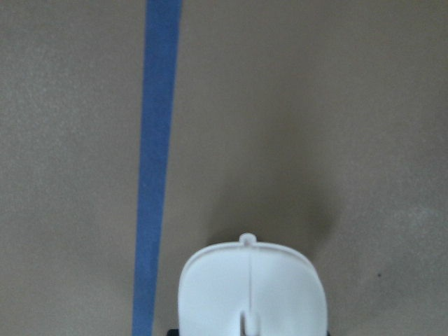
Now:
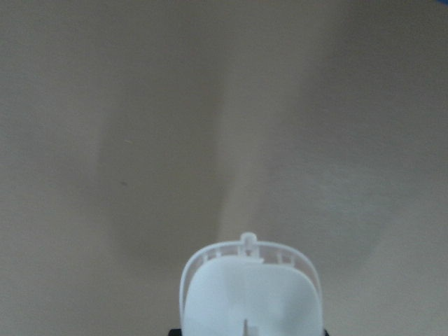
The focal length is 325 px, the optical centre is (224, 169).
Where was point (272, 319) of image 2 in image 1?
moved
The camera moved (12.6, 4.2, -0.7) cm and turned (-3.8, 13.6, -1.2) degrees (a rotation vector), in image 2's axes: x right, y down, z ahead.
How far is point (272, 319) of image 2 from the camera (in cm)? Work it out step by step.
Match in image 1: it moved, so can't triangulate
Depth by eye ≈ 16.5 cm
